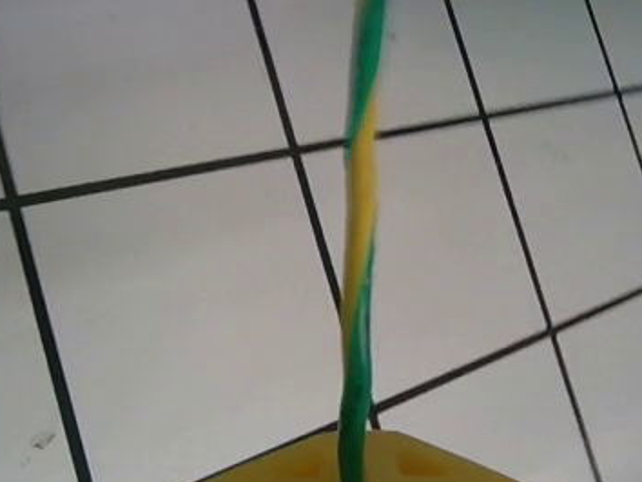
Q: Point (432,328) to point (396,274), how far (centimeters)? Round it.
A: About 3 centimeters apart.
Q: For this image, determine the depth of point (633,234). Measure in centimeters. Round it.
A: Maybe 35 centimeters.
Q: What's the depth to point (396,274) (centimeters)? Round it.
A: I'd say 28 centimeters.
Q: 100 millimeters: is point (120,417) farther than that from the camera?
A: Yes
